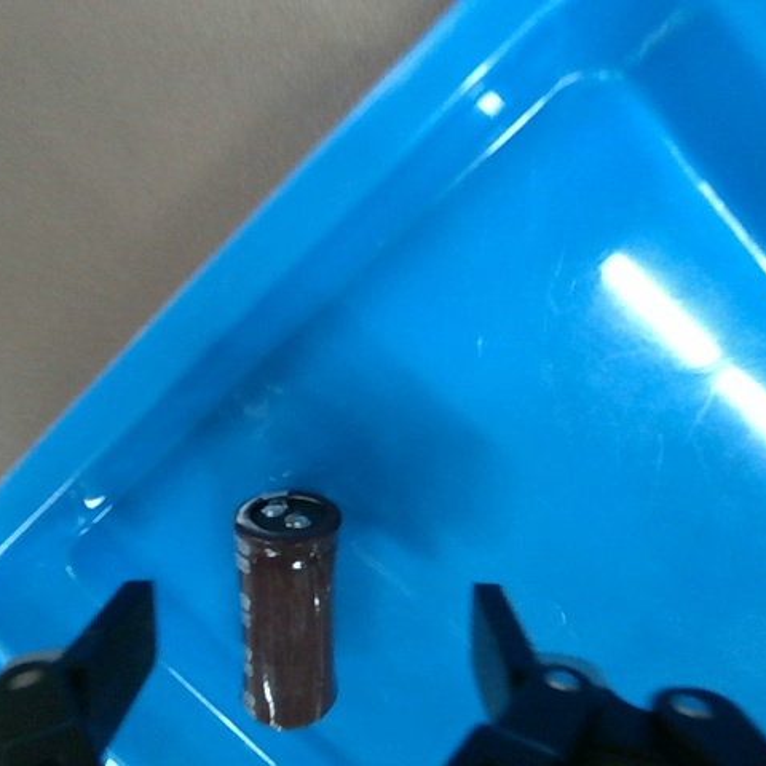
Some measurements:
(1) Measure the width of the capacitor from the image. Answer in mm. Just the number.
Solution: 24
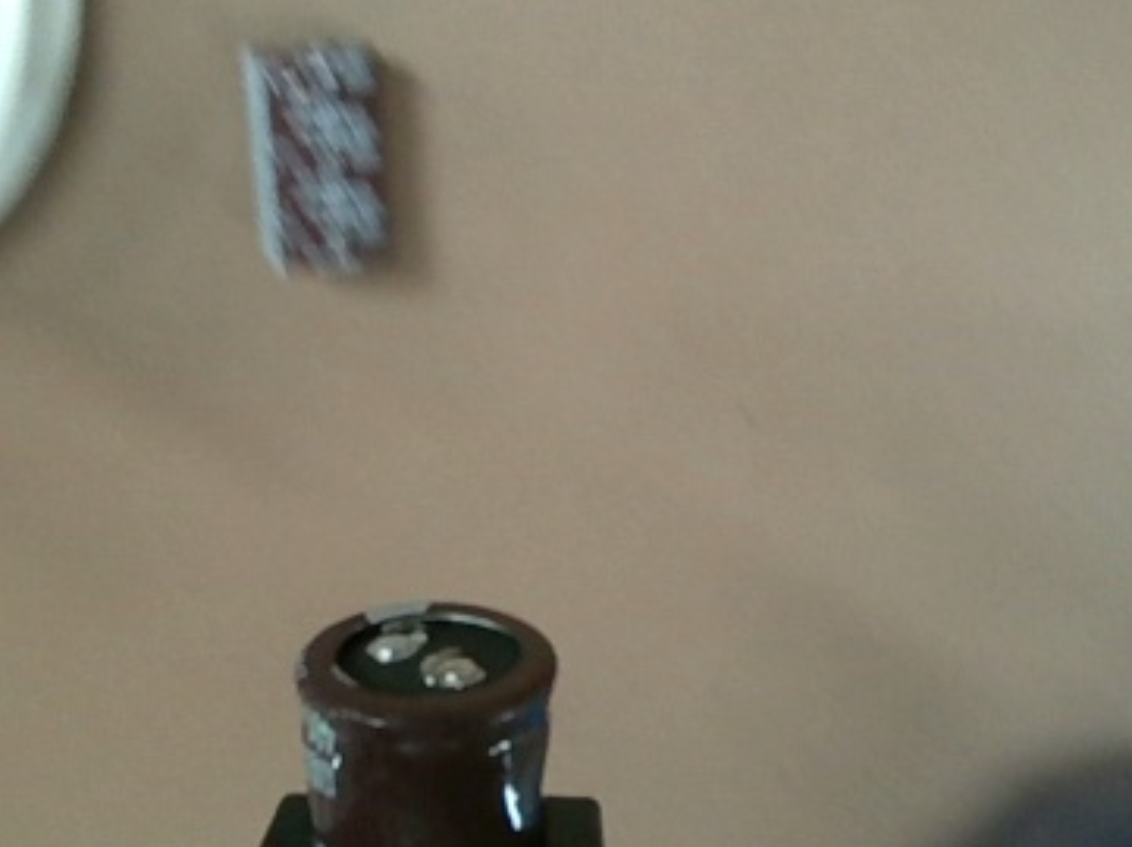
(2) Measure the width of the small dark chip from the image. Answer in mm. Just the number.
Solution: 28
